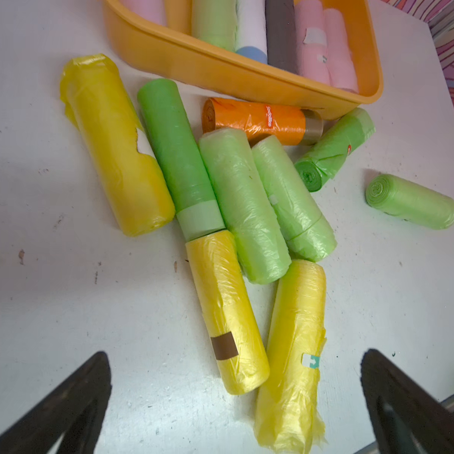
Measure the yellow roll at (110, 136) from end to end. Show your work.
Real size: about 14.5 cm
Endpoints: (77, 58), (151, 230)
Apparent size = sqrt((151 - 77)^2 + (230 - 58)^2) = 187 px
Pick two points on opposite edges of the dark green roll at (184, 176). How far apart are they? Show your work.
Real size: about 14.5 cm
Endpoints: (151, 80), (205, 234)
Apparent size = sqrt((205 - 151)^2 + (234 - 80)^2) = 163 px
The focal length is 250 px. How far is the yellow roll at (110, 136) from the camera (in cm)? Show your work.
Distance = focal length * real size / apparent size = 250 * 14.5 / 187 = 19.4 cm
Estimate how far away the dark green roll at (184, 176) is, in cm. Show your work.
Distance = focal length * real size / apparent size = 250 * 14.5 / 163 = 22.2 cm
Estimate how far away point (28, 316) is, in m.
0.194
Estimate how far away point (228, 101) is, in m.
0.261
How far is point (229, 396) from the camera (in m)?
0.242
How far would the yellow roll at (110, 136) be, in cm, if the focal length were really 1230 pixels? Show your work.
Distance = focal length * real size / apparent size = 1230 * 14.5 / 187 = 95.4 cm
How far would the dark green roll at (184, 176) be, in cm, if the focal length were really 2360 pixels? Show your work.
Distance = focal length * real size / apparent size = 2360 * 14.5 / 163 = 209.9 cm
